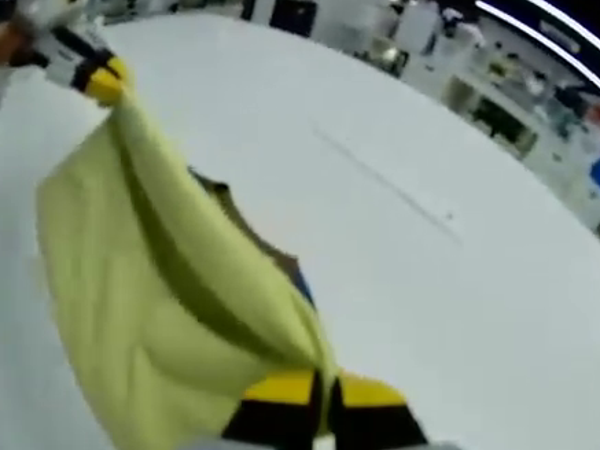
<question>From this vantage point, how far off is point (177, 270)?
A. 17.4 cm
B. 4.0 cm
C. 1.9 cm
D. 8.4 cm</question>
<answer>A</answer>
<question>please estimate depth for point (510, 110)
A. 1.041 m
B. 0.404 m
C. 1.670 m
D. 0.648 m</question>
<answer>C</answer>
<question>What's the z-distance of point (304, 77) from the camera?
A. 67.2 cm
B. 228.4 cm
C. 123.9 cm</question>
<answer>A</answer>
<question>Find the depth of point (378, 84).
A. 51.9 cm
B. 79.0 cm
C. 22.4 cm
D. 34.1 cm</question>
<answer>B</answer>
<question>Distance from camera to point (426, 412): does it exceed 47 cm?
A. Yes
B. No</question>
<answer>B</answer>
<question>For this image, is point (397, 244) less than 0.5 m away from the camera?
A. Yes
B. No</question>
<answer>A</answer>
